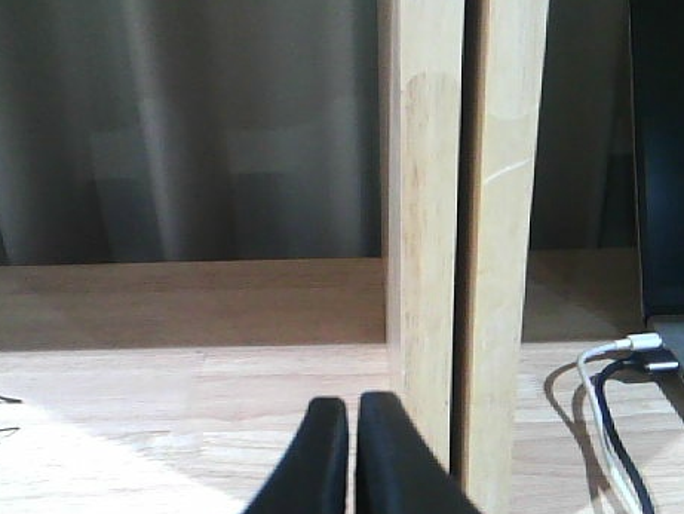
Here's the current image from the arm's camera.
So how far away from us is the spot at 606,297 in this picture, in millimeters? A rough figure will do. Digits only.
500

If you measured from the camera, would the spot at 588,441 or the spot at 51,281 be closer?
spot at 588,441

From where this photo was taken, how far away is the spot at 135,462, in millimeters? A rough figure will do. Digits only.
360

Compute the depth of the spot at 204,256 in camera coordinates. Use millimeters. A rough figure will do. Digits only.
637

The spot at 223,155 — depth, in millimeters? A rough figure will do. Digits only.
614

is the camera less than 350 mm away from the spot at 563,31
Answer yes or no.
no

